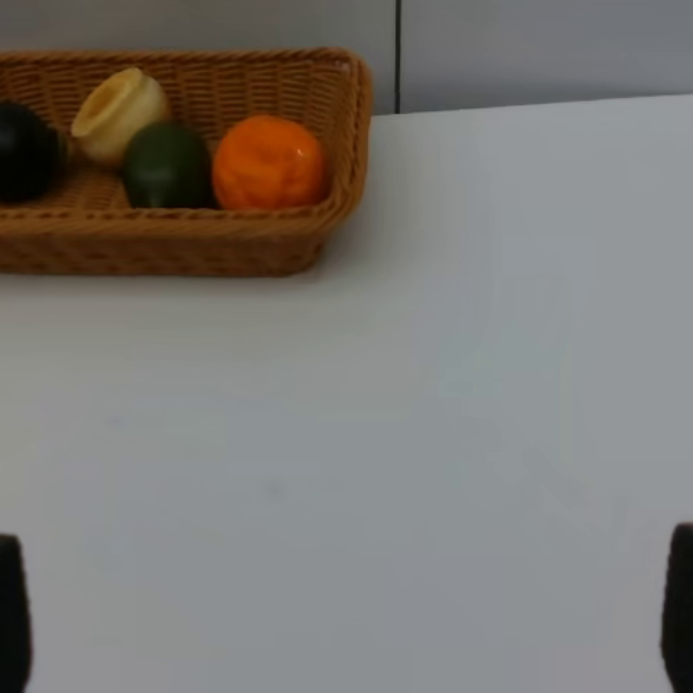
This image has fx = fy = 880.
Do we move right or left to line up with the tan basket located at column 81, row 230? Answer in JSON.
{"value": "left"}
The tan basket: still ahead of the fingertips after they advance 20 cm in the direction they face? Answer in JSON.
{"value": true}
